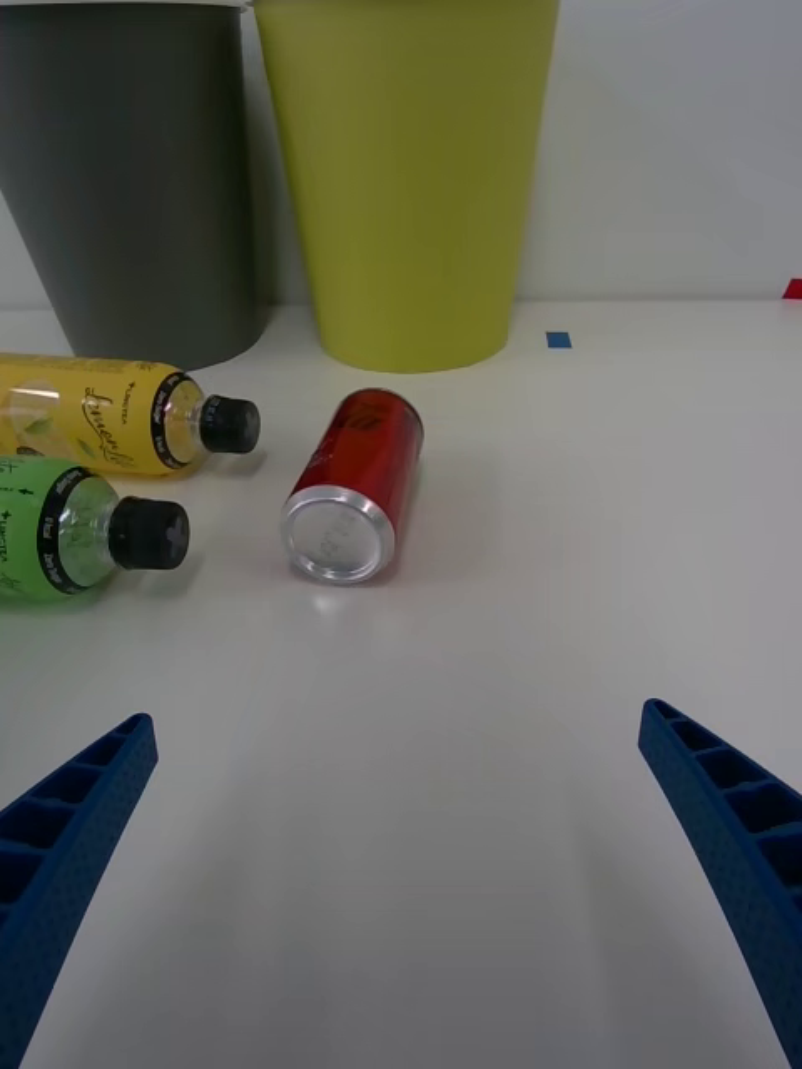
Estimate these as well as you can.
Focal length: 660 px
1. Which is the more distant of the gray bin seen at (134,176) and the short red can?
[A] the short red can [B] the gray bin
B
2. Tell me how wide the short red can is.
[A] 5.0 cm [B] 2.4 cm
A
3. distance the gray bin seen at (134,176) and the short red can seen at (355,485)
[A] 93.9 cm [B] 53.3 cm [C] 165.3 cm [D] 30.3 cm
D
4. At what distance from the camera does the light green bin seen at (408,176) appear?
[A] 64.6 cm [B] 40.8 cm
B
